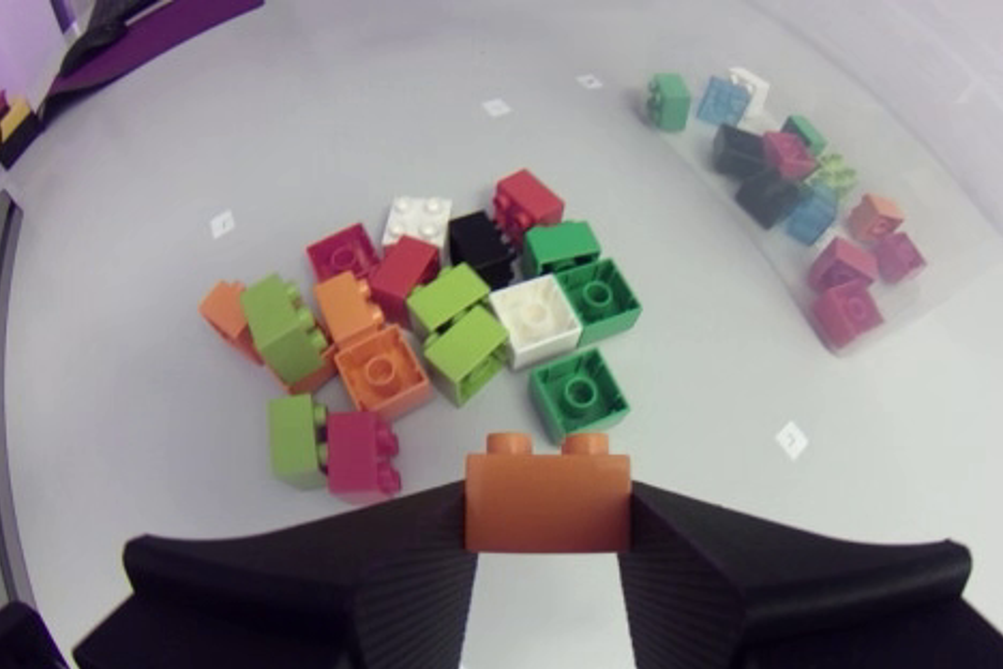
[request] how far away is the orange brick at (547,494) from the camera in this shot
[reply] 3.5 in.
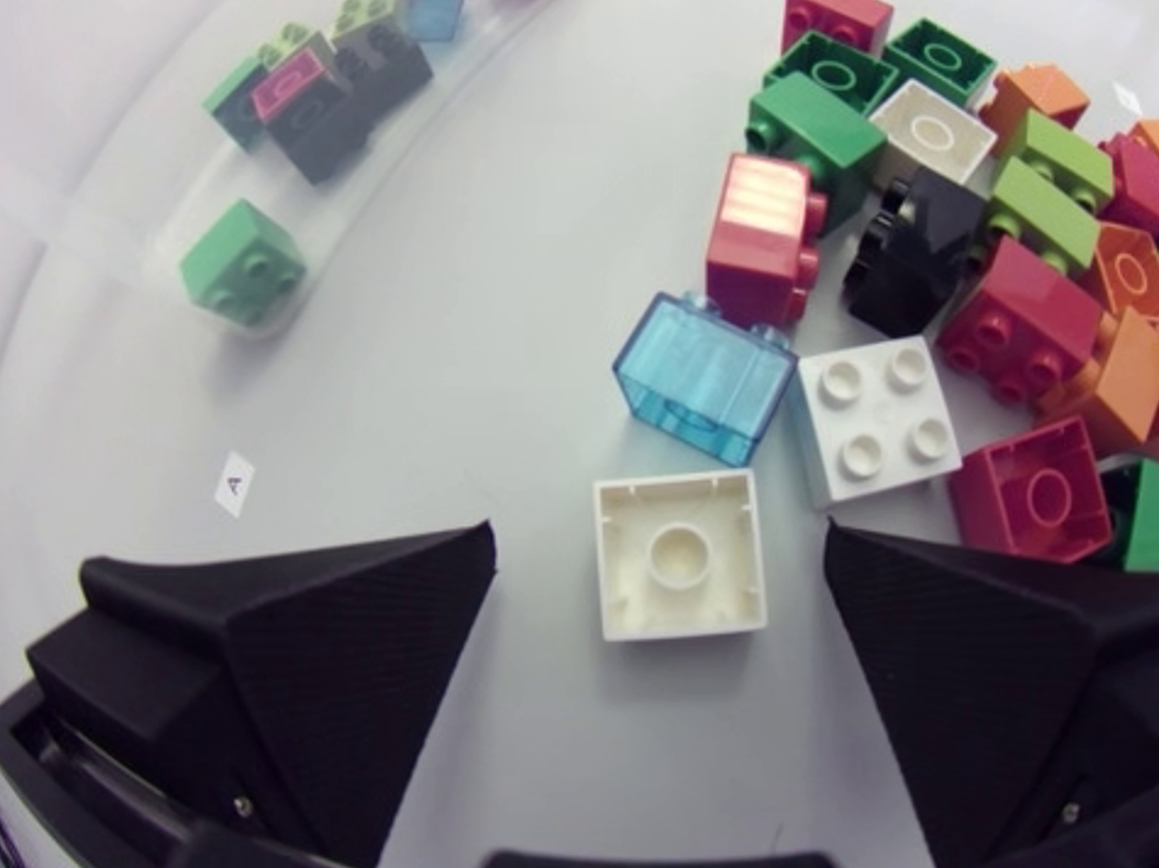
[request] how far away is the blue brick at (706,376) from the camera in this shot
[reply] 4.1 in.
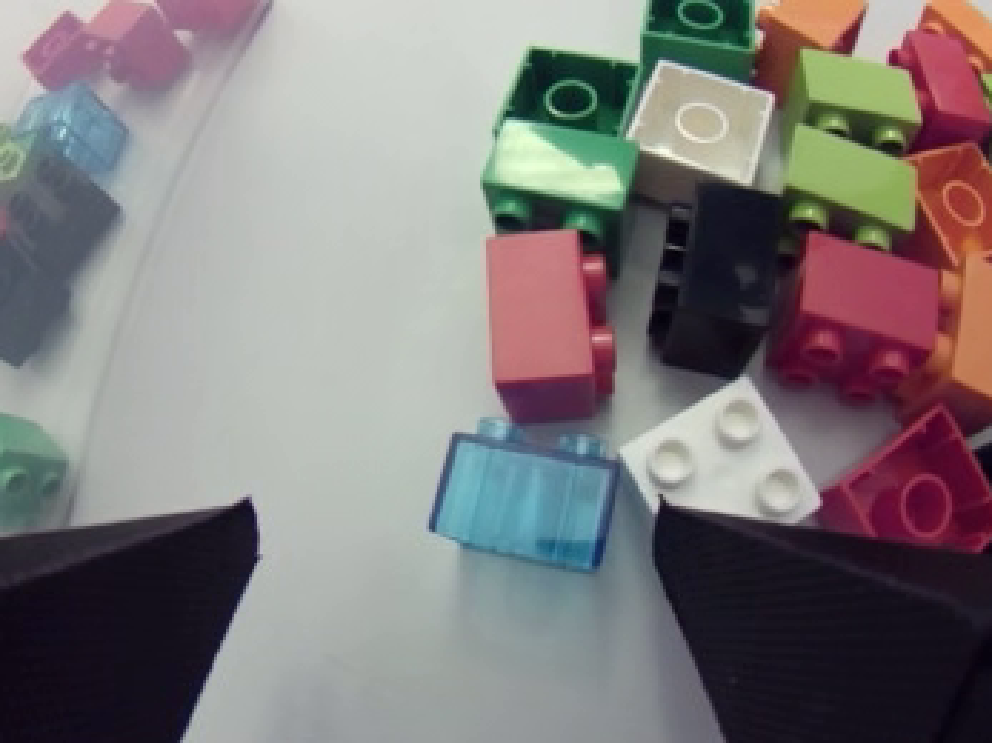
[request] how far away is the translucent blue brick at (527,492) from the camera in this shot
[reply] 4.4 in.
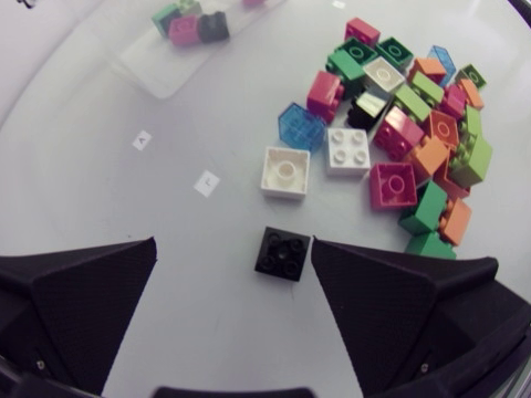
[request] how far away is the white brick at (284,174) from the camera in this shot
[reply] 7.1 in.
